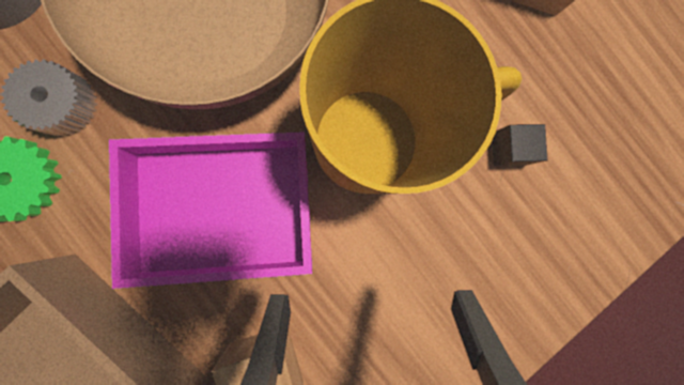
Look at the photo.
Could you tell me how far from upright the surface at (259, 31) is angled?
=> approximately 90°
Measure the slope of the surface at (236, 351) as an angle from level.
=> approximately 90°
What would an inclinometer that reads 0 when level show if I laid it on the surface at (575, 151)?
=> approximately 0°
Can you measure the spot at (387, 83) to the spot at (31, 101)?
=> approximately 0.195 m
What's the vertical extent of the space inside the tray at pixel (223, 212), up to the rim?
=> approximately 0.020 m
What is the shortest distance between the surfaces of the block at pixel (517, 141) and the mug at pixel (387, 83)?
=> approximately 0.026 m
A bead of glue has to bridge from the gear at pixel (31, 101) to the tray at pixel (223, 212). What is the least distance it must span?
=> approximately 0.029 m
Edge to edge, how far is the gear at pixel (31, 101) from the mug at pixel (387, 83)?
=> approximately 0.129 m
